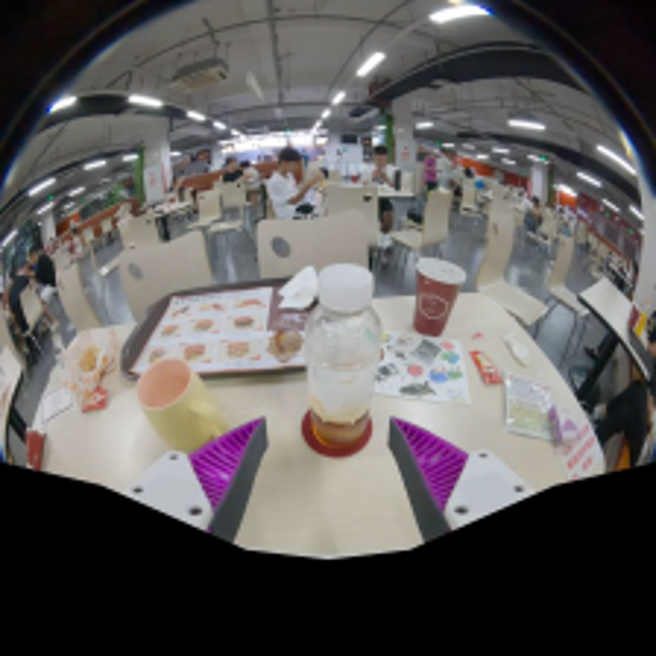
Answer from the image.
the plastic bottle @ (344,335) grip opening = 0.058 m.
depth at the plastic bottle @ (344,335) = 0.186 m.
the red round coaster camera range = 0.297 m.
